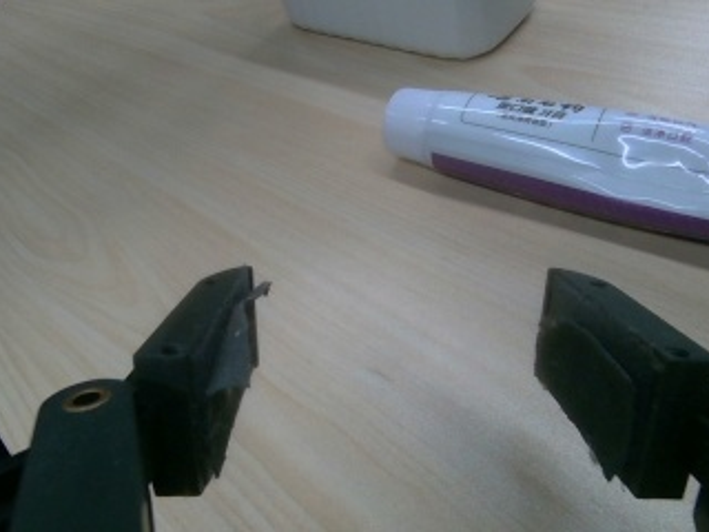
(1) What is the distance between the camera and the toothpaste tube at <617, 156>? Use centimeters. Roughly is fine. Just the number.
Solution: 15
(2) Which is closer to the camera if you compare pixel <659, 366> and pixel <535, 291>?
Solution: pixel <659, 366>
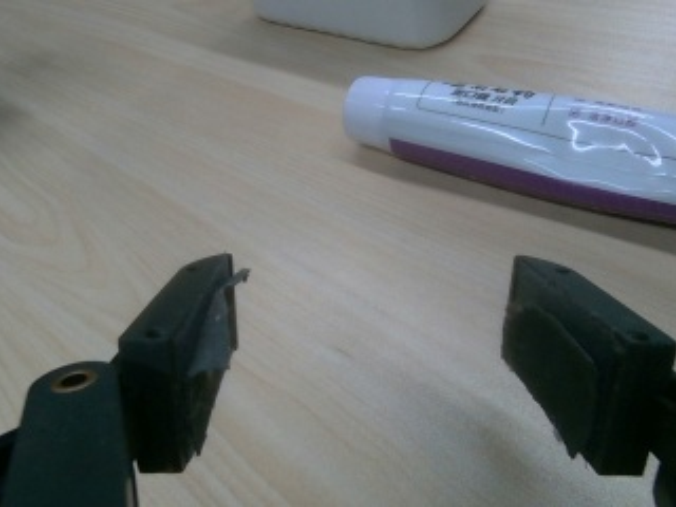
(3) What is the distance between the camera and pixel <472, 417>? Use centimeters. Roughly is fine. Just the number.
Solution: 13
